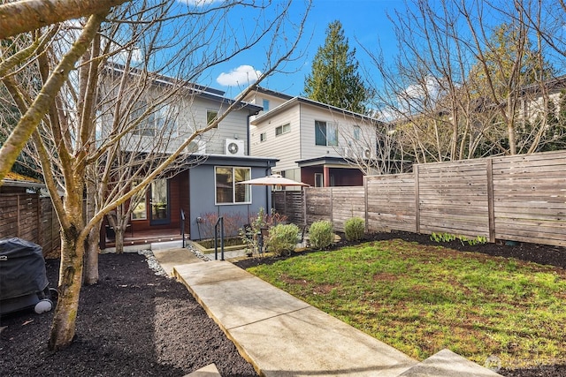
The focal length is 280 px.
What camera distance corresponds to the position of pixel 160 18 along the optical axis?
261cm

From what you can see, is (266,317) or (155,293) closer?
(266,317)

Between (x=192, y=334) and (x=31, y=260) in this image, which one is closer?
(x=192, y=334)

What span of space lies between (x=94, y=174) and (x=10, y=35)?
13.9 ft

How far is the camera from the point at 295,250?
6812 millimetres

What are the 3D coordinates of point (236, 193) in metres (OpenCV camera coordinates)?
(-1.85, 0.21, 11.02)

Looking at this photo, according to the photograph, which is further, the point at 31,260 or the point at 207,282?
the point at 207,282

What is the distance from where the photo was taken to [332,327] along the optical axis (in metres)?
2.86

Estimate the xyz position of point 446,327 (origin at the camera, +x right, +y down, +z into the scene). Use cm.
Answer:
(168, 143, 286)

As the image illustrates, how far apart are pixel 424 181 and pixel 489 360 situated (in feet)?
19.3

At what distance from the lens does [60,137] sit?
7.88ft

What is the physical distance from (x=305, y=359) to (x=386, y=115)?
882 centimetres

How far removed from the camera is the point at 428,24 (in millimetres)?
6359

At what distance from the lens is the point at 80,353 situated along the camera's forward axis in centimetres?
234

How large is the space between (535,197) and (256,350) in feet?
19.9

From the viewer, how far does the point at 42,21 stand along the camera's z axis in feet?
3.60

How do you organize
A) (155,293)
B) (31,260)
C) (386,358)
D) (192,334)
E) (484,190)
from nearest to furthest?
(386,358) → (192,334) → (31,260) → (155,293) → (484,190)

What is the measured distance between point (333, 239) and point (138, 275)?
460 centimetres

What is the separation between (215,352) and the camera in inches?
97.7

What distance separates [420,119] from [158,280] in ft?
29.9

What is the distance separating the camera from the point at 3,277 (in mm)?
3172

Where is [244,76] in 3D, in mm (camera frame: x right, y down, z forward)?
(-583, -1703, 4199)

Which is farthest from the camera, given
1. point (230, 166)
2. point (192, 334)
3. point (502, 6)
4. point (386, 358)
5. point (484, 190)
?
point (230, 166)
